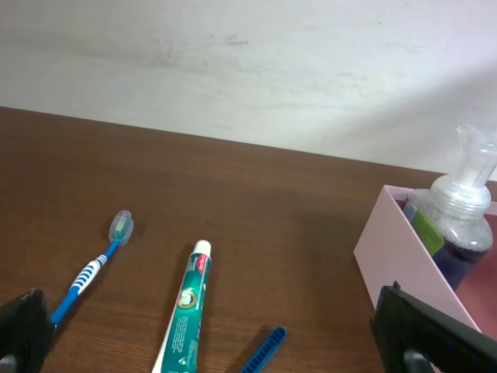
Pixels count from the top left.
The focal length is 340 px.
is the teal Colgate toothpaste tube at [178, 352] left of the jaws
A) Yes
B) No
A)
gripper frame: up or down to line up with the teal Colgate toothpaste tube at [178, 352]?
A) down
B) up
A)
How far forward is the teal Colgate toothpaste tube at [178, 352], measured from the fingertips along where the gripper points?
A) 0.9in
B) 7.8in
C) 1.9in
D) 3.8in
D)
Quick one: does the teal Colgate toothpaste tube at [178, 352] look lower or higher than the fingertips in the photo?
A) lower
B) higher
A)
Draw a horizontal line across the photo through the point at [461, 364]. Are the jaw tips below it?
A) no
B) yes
A)
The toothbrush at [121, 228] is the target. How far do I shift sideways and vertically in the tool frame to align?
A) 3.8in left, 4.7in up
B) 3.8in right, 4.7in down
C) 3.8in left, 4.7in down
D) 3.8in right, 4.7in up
C)
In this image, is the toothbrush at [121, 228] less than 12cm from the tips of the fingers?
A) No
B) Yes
A)
